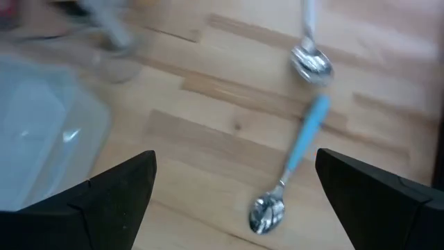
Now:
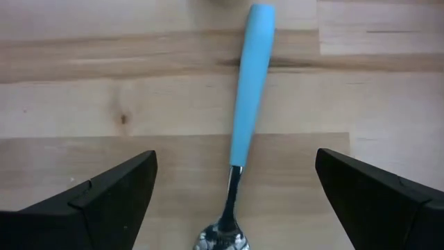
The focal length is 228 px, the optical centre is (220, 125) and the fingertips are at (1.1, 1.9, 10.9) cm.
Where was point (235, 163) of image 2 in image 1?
[290, 168]
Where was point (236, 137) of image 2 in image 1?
[294, 156]
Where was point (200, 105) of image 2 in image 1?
[277, 133]
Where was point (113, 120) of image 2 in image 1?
[232, 126]
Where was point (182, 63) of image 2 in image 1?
[274, 109]
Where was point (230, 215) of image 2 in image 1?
[277, 193]
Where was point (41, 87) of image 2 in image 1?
[201, 97]
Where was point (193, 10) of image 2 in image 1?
[287, 85]
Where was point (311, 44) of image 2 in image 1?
[341, 121]
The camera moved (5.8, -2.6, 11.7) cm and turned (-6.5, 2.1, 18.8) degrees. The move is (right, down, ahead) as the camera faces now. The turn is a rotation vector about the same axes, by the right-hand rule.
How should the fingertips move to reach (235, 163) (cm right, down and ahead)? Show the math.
Same point in image 1: (290, 168)
Lens distortion: small
Without the rotation = (290, 168) rotated by (6.5, -2.1, -18.8) degrees = (286, 119)
Disparity in x = 286 − 235 = 51 px
Pixels from centre = 286 − 220 = 66 px
Depth = (focal length × move right − pixels from centre × move ahead) / disparity = (228 × 5.8 − 66 × 11.7) / 51 = (1322.4 − 772.2) / 51 = 550.2 / 51 = 10.8 cm
Right of the camera = (x − centre x) × depth / focal length = (235 − 220) × 10.8 / 228 = 0.7 cm
Down from the camera = (y − centre y) × depth / focal length = (163 − 125) × 10.8 / 228 = 1.8 cm
Offset = (right, down, depth) − fingertips = (0.7, 1.8, 10.8) − (1.1, 1.9, 10.9) = (-0.4, -0.1, -0.1) cm
Between the fingers? yes
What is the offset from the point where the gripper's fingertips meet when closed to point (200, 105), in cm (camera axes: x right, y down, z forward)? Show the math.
Same point in image 1: (277, 133)
Lens distortion: small
Without the rotation = (277, 133) rotated by (6.5, -2.1, -18.8) degrees = (264, 90)
Disparity in x = 264 − 200 = 64 px
Pixels from centre = 264 − 220 = 44 px
Depth = (focal length × move right − pixels from centre × move ahead) / disparity = (228 × 5.8 − 44 × 11.7) / 64 = (1322.4 − 514.8) / 64 = 807.6 / 64 = 12.6 cm
Right of the camera = (x − centre x) × depth / focal length = (200 − 220) × 12.6 / 228 = -1.1 cm
Down from the camera = (y − centre y) × depth / focal length = (105 − 125) × 12.6 / 228 = -1.1 cm
Offset = (right, down, depth) − fingertips = (-1.1, -1.1, 12.6) − (1.1, 1.9, 10.9) = (-2.2, -3.0, 1.7) cm
Between the fingers? no
